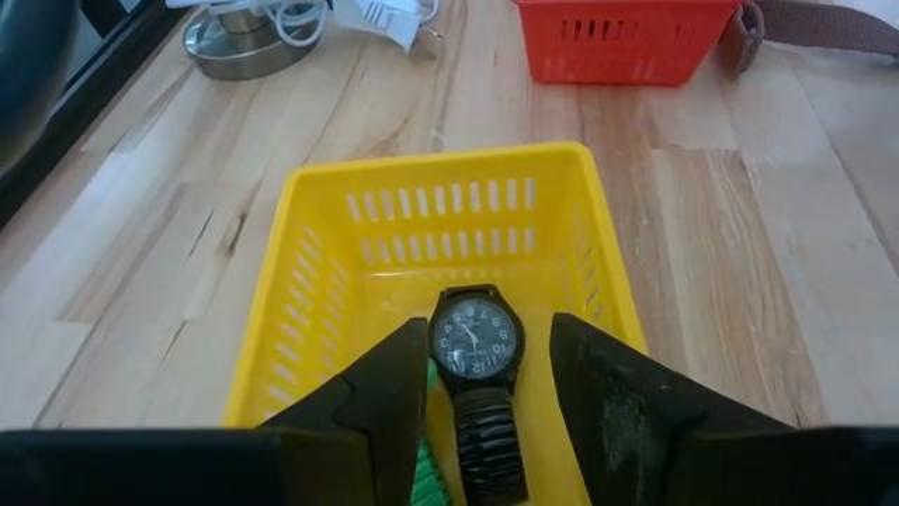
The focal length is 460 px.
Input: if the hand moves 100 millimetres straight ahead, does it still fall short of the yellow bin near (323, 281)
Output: No.
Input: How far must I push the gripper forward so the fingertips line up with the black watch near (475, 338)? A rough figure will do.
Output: 50 millimetres.
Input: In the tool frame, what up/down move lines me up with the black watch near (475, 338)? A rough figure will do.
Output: Down: 29 millimetres.
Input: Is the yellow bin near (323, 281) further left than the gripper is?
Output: Yes.
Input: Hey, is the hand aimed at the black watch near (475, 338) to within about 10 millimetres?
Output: No.
